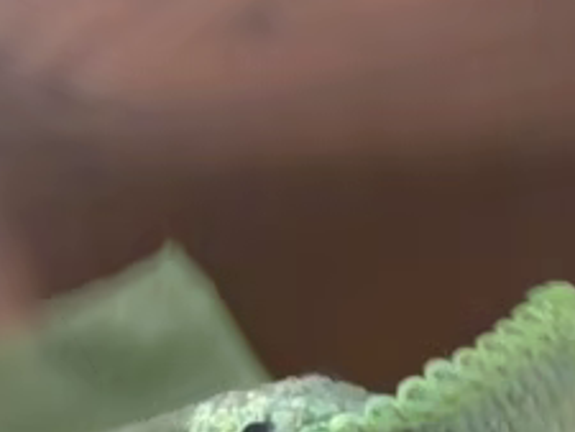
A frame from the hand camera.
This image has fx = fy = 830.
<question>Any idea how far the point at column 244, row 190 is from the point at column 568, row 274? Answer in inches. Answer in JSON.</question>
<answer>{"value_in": 5.2}</answer>
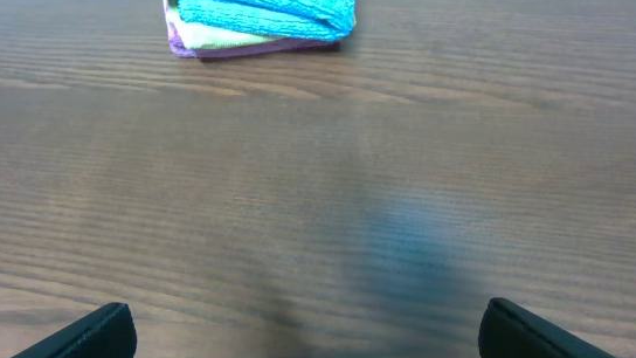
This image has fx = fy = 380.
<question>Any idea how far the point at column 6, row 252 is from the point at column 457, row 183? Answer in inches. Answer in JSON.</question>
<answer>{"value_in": 11.2}</answer>
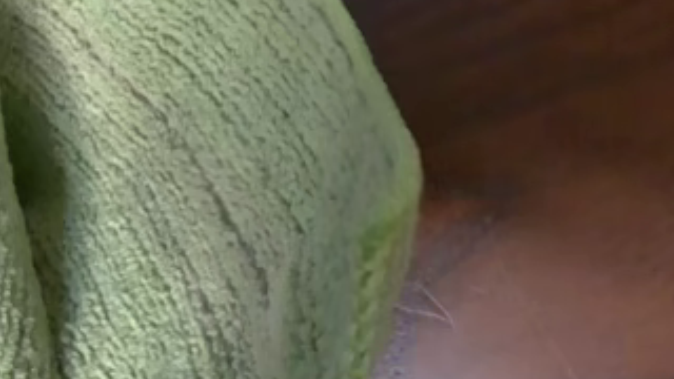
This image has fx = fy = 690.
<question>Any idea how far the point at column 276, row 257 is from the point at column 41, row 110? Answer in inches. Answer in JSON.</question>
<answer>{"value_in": 2.7}</answer>
